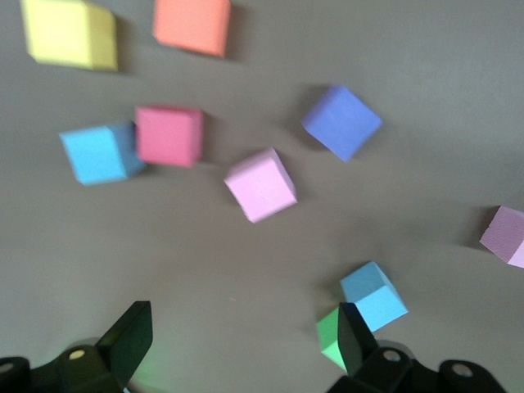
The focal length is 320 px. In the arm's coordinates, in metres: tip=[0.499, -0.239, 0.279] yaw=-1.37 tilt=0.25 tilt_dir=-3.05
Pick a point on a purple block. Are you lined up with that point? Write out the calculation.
Purple block: at (503, 237)
Spot straight below the gripper: (260, 188)
Gap right in the picture ≈ 0.323 m
Gap up in the picture ≈ -0.079 m
Picture right, in the arm's axes = (cos(yaw), sin(yaw)) = (cos(-1.37), sin(-1.37)) = (0.199, -0.980)
Picture up, in the arm's axes = (-sin(yaw), cos(yaw)) = (0.980, 0.199)
Move = gap right · picture right + gap up · picture up = 0.323 · (0.199, -0.980) + (-0.079) · (0.980, 0.199) = (-0.013, -0.332) m
Target = tip + move = (0.499, -0.239) + (-0.013, -0.332) = (0.486, -0.571) m
Length of the move = √((-0.013)² + (-0.332)²) = 0.332 m
Lined up (within 0.02 m)? 0.332 ≥ 0.02, so no
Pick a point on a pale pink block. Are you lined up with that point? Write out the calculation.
Pale pink block: at (259, 182)
Spot straight below the gripper: (260, 188)
Gap right in the picture ≈ -0.002 m
Gap up in the picture ≈ 0.007 m
Picture right, in the arm's axes = (cos(yaw), sin(yaw)) = (cos(-1.37), sin(-1.37)) = (0.199, -0.980)
Picture up, in the arm's axes = (-sin(yaw), cos(yaw)) = (0.980, 0.199)
Move = gap right · picture right + gap up · picture up = -0.002 · (0.199, -0.980) + 0.007 · (0.980, 0.199) = (0.006, 0.003) m
Target = tip + move = (0.499, -0.239) + (0.006, 0.003) = (0.505, -0.236) m
Length of the move = √(0.006² + 0.003²) = 0.007 m
Lined up (within 0.02 m)? 0.007 < 0.02, so yes
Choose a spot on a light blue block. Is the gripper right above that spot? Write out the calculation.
Light blue block: at (368, 288)
Spot straight below the gripper: (260, 188)
Gap right in the picture ≈ 0.148 m
Gap up in the picture ≈ -0.154 m
Picture right, in the arm's axes = (cos(yaw), sin(yaw)) = (cos(-1.37), sin(-1.37)) = (0.199, -0.980)
Picture up, in the arm's axes = (-sin(yaw), cos(yaw)) = (0.980, 0.199)
Move = gap right · picture right + gap up · picture up = 0.148 · (0.199, -0.980) + (-0.154) · (0.980, 0.199) = (-0.121, -0.176) m
Target = tip + move = (0.499, -0.239) + (-0.121, -0.176) = (0.378, -0.415) m
Length of the move = √((-0.121)² + (-0.176)²) = 0.214 m
Lined up (within 0.02 m)? 0.214 ≥ 0.02, so no
